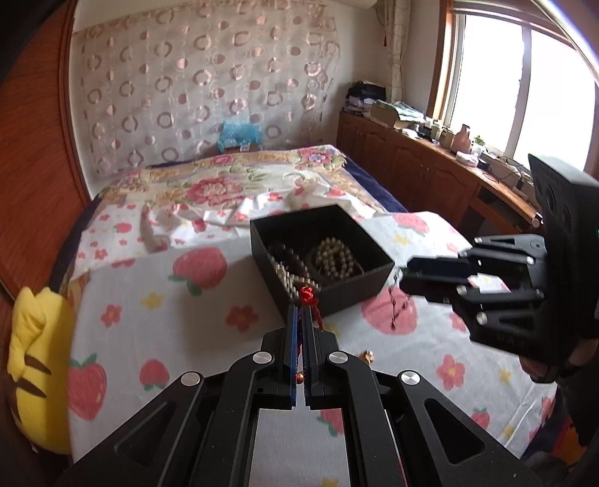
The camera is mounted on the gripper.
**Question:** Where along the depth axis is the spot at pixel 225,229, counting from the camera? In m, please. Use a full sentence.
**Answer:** The distance between the lens and the spot at pixel 225,229 is 0.760 m.

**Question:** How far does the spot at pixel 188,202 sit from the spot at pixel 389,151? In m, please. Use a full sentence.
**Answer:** The 3D distance between the spot at pixel 389,151 and the spot at pixel 188,202 comes to 1.444 m.

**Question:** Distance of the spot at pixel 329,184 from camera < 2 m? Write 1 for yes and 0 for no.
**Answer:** 1

